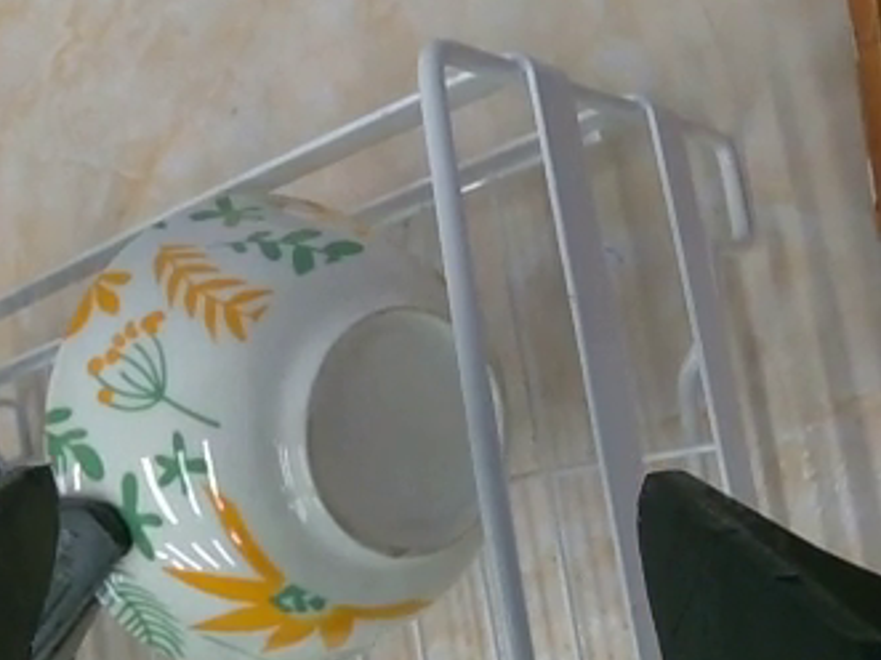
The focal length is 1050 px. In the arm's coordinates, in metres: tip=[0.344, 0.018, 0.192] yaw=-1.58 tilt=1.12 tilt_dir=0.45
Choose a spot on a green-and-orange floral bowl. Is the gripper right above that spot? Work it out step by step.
Green-and-orange floral bowl: at (254, 381)
Where the gripper would land: (500, 468)
Offset right in the picture ≈ -0.053 m
Offset up in the picture ≈ 0.015 m
Picture right, in the arm's axes = (cos(yaw), sin(yaw)) = (cos(-1.58), sin(-1.58)) = (-0.009, -1.000)
Picture up, in the arm's axes = (-sin(yaw), cos(yaw)) = (1.000, -0.009)
Move = offset right · picture right + offset up · picture up = -0.053 · (-0.009, -1.000) + 0.015 · (1.000, -0.009) = (0.015, 0.053) m
New position = tip + move = (0.344, 0.018) + (0.015, 0.053) = (0.359, 0.071) m
Length of the move = √(0.015² + 0.053²) = 0.055 m
Lined up (within 0.02 m)? 0.055 ≥ 0.02, so no
